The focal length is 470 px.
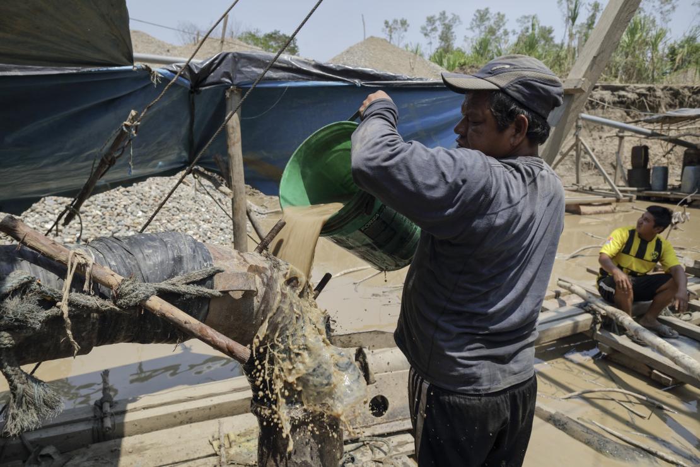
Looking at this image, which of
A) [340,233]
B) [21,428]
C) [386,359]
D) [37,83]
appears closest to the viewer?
[21,428]

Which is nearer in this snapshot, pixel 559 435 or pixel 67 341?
pixel 67 341

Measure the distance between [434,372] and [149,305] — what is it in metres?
0.90

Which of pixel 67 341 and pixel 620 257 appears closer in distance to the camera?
pixel 67 341

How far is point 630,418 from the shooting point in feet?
11.9

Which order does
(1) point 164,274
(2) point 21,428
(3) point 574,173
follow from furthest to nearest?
(3) point 574,173, (1) point 164,274, (2) point 21,428

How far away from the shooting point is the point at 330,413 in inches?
73.0

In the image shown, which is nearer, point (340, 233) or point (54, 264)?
point (54, 264)

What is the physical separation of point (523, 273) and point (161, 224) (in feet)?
25.4

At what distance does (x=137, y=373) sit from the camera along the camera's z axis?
4199 mm

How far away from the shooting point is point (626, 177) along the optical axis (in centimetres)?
1506

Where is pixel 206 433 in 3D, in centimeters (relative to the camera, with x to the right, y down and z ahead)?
(-80, 111, 262)

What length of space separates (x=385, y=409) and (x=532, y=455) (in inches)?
42.9

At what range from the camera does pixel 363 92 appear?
4473mm

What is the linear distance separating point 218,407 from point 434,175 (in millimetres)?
2187

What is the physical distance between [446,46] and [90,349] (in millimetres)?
38828

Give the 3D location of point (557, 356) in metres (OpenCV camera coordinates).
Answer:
(2.03, 1.20, 4.60)

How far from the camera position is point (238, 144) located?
3.66 m

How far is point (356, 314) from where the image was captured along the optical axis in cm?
557

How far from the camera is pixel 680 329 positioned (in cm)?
448

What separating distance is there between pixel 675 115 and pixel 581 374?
8.85 meters

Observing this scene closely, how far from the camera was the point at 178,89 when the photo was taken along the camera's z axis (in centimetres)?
384

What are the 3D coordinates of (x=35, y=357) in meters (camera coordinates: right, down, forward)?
(-0.92, 0.36, 1.38)
